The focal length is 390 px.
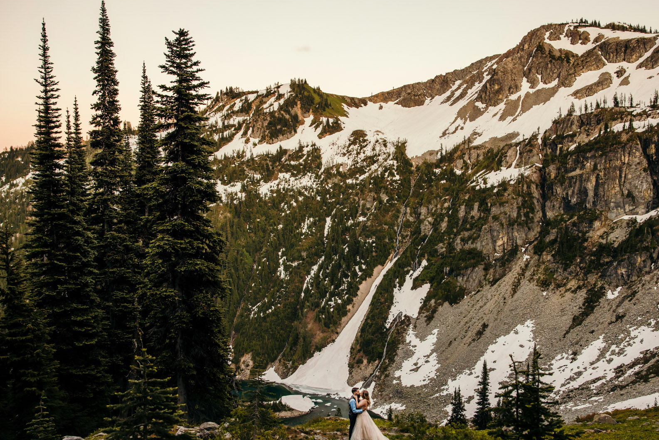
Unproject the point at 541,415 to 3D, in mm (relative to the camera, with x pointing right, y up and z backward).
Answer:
(4521, -4164, -7888)

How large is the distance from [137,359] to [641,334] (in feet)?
270

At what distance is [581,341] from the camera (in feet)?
230

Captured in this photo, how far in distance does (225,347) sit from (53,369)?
352 inches

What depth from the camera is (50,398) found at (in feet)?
64.6

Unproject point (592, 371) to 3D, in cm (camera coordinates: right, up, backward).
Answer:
(4400, -2541, -6161)

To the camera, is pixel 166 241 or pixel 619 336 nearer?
pixel 166 241

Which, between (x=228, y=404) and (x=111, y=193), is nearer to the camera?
(x=228, y=404)

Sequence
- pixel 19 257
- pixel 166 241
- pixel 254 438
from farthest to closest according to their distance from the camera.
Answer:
pixel 19 257, pixel 166 241, pixel 254 438

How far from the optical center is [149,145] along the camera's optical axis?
3045 cm

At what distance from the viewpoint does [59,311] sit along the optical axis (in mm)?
24108

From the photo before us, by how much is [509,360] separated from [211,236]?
74.3 m

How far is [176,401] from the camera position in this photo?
19898 mm

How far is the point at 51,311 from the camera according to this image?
2391 cm

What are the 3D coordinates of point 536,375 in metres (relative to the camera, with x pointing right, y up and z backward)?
(4.75, -3.55, -8.51)

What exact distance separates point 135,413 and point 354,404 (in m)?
10.8

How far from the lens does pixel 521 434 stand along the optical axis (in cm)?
813

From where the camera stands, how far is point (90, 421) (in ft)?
72.8

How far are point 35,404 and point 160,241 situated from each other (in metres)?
9.99

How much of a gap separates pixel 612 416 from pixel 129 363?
3964cm

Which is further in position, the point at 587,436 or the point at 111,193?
the point at 111,193

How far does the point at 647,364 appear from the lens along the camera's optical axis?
5472 centimetres

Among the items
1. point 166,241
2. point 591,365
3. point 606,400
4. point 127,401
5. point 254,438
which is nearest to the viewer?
point 127,401
